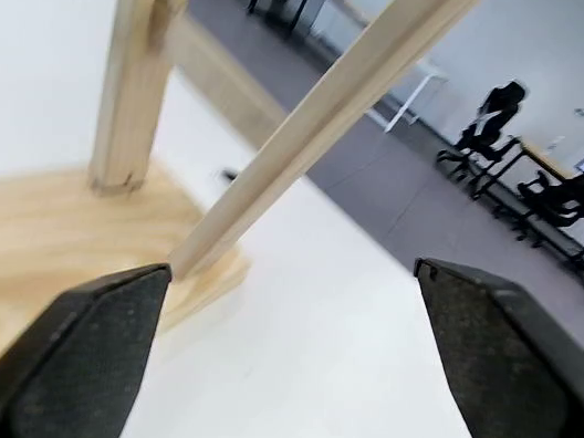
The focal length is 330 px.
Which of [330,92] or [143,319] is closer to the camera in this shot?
[143,319]

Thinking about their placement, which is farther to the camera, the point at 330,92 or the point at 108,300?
the point at 330,92

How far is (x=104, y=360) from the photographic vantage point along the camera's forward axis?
68 millimetres

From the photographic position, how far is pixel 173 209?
0.863 ft

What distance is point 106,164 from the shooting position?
23.1 cm

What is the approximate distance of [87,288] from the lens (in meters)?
0.071

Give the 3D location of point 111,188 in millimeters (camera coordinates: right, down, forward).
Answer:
(-128, -21, 245)

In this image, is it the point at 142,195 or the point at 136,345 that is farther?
the point at 142,195

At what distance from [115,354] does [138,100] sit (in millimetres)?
184

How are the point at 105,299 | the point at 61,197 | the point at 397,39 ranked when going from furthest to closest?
the point at 61,197 > the point at 397,39 > the point at 105,299

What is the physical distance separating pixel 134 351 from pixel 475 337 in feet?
0.253

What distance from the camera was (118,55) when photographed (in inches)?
7.56

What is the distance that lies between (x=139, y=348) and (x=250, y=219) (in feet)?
0.384

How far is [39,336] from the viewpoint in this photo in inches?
2.26

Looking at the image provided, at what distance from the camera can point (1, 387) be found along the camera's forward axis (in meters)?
0.048

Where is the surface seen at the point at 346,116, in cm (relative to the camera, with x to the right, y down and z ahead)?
(2.5, -4.6, 15.3)

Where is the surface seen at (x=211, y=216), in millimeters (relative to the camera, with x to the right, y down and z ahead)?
(-46, -1, 194)

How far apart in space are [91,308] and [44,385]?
0.049ft

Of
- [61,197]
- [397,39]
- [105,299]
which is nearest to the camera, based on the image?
[105,299]

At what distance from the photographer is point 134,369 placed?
80 millimetres

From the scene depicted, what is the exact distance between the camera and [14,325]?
0.550 ft

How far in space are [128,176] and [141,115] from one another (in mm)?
49
